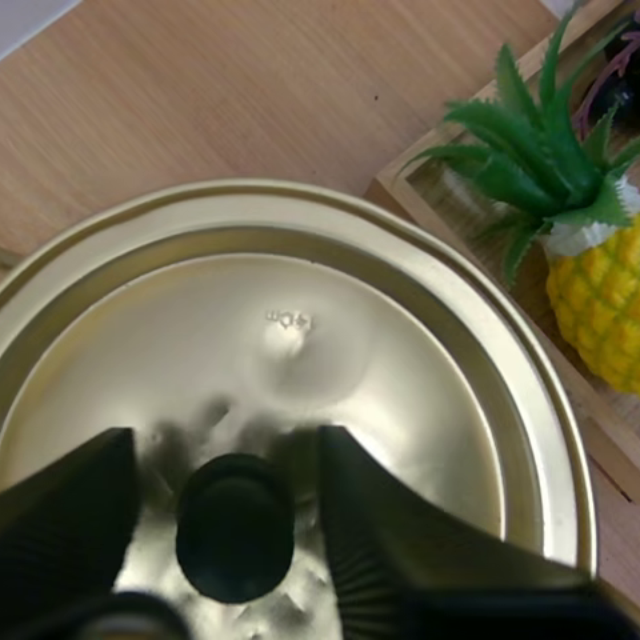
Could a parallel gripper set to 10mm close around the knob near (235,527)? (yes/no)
No
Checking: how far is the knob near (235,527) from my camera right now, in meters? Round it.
Maybe 0.10m.
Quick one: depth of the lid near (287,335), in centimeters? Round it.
Approximately 14cm.
